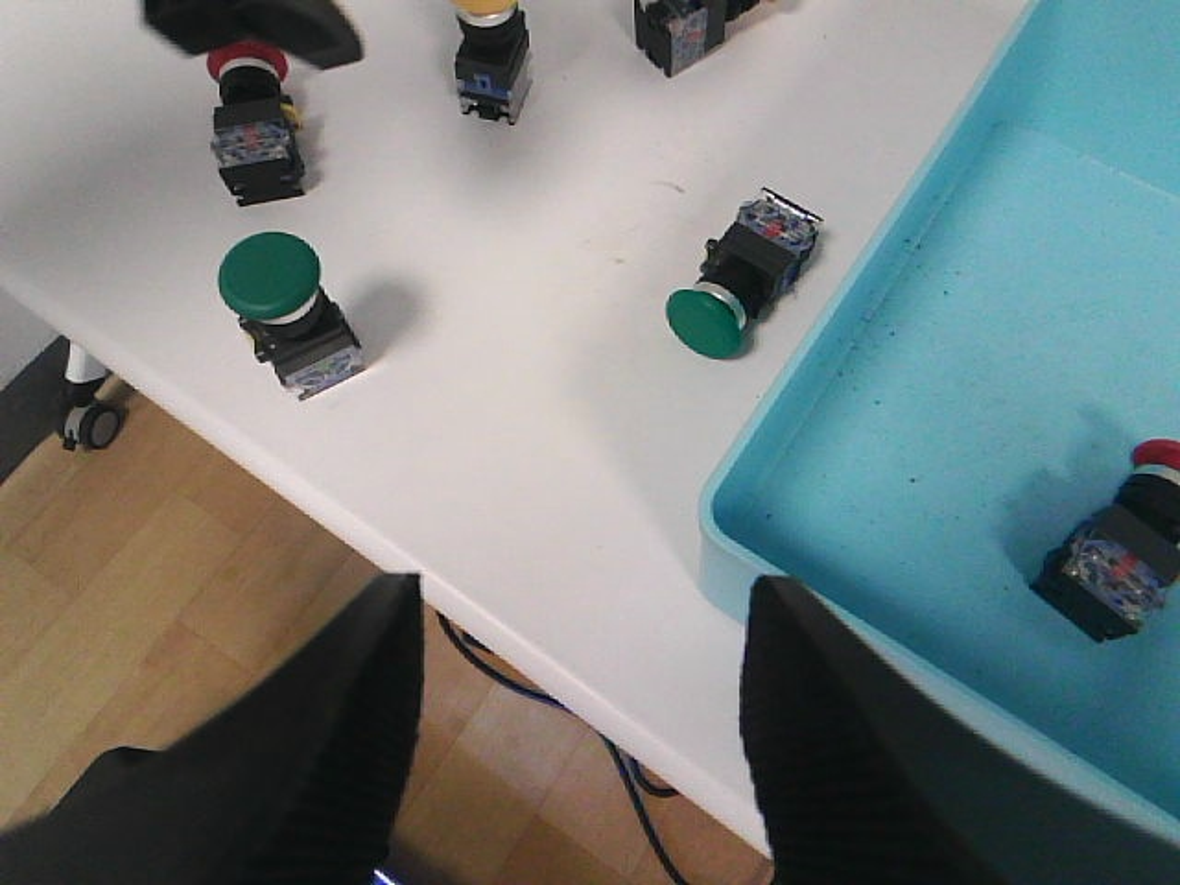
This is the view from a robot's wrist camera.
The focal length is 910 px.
To keep a napkin apart from the green-capped button near (268,277), which side of the photo, right or left, should it be placed on?
right
Measuring how far the green-capped button near (268,277) is from the red cap near (1162,452), with the tape's end hooked on the red cap near (1162,452), which way does the tape run across the photo: left or right?
left
A caption banner slides in from one edge of the photo. From which edge, top or bottom, must it come to cover the red cap near (1162,452) before the green-capped button near (268,277)?
bottom
Turn the image a quarter turn anticlockwise: which of the green-capped button near (268,277) or the red cap near (1162,452) is then nearer the left-hand edge?
the green-capped button
Would the centre of the photo get closer to the red cap near (1162,452) if the red cap near (1162,452) were nudged slightly leftward?
yes
